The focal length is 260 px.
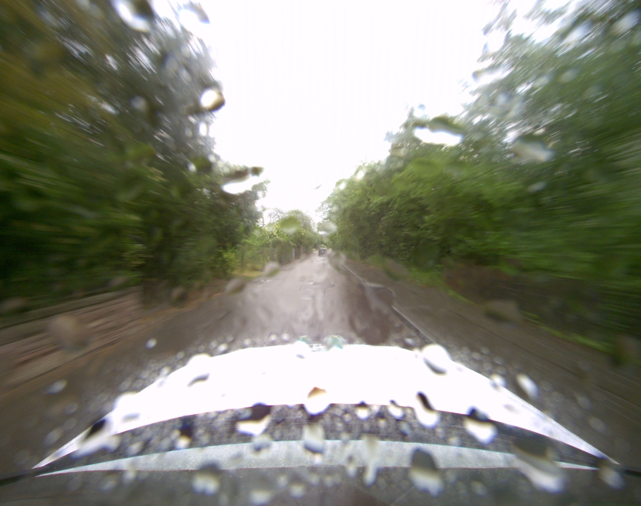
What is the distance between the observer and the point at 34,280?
304 centimetres

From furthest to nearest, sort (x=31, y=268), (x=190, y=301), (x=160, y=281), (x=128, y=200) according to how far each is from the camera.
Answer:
(x=190, y=301) > (x=160, y=281) > (x=128, y=200) > (x=31, y=268)

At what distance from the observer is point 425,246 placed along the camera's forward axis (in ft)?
32.2

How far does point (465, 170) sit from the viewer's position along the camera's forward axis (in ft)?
22.4

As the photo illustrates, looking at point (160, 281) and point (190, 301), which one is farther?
point (190, 301)

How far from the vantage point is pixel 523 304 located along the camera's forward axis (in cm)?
445

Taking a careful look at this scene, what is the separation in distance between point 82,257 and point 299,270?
13.4 meters

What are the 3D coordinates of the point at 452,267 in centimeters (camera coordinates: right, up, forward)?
(342, -38, 682)

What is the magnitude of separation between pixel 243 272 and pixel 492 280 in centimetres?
1168

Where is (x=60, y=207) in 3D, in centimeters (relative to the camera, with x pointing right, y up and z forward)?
(-292, 51, 285)

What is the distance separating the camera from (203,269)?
680 cm

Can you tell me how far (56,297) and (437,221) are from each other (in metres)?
7.51

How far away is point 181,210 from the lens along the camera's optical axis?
23.5 ft

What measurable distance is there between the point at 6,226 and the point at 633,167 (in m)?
6.30

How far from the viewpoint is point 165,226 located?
19.2 feet

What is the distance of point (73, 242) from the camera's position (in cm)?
333

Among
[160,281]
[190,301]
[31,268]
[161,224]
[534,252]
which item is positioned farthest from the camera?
[190,301]

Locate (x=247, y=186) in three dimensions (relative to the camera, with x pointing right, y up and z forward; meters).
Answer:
(-3.27, 2.95, 11.45)

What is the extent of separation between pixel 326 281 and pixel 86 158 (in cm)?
916

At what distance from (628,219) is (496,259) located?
10.4ft

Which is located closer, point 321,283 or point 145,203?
point 145,203

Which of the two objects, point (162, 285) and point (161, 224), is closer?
point (161, 224)

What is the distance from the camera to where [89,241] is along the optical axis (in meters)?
3.69
